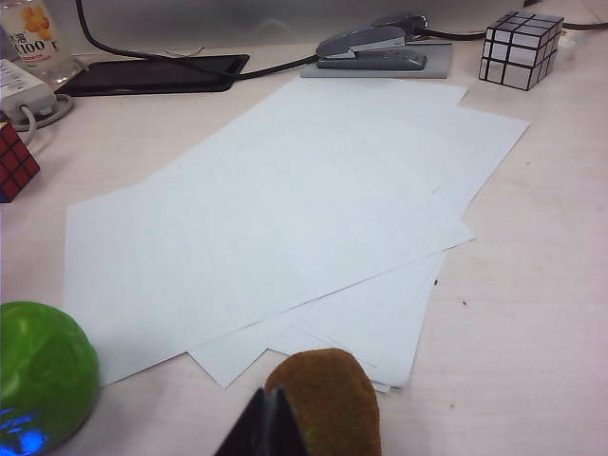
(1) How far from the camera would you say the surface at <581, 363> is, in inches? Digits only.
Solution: 9
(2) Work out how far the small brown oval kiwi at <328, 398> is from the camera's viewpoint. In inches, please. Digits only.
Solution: 8
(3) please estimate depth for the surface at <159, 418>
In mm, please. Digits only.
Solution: 248
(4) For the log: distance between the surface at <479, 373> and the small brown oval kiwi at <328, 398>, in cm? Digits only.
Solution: 10
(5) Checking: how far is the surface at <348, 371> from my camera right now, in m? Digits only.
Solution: 0.20
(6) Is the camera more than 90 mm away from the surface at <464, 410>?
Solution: Yes.
